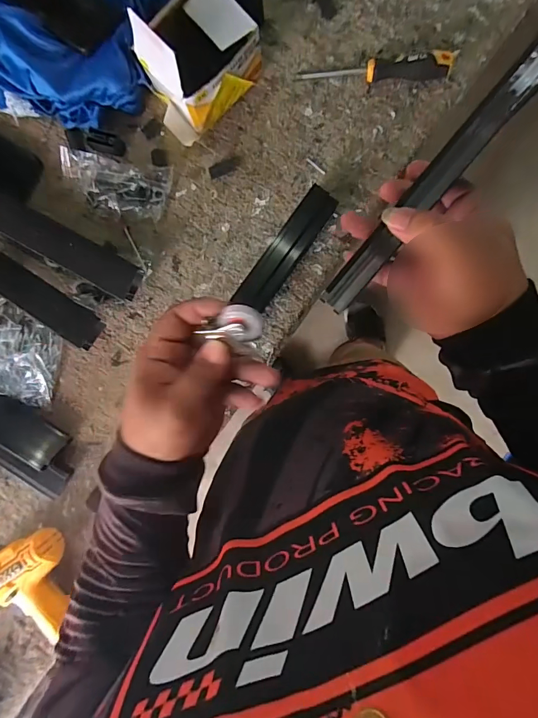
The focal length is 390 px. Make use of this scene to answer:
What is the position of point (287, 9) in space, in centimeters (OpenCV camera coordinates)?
(2.5, -47.0, 52.7)

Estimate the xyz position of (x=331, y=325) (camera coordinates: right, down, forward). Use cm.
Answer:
(22.6, -12.0, 142.0)

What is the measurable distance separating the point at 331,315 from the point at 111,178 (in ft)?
3.198

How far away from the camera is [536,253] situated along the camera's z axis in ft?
4.358

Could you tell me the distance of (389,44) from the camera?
52.5cm

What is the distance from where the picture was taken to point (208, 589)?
0.239 m

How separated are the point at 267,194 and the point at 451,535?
0.486 m

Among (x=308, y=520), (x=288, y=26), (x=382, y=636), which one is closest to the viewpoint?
(x=382, y=636)

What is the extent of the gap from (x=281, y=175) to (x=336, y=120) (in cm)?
10.2

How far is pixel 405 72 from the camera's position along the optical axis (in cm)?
52.2

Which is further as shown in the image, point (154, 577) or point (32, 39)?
point (32, 39)

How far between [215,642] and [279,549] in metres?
0.062

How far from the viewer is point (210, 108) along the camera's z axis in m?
0.508

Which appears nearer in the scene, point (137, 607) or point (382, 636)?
point (382, 636)

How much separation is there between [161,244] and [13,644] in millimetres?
650

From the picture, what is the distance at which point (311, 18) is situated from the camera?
20.70 inches

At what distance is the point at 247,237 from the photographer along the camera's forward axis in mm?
554

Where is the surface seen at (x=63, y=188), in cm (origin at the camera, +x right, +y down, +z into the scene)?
(-29.3, -24.3, 55.9)

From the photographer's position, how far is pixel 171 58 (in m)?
0.440

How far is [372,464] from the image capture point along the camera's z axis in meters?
0.265

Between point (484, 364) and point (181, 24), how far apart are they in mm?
513

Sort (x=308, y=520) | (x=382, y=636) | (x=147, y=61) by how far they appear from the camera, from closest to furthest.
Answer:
1. (x=382, y=636)
2. (x=308, y=520)
3. (x=147, y=61)

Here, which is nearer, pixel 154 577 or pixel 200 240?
pixel 154 577
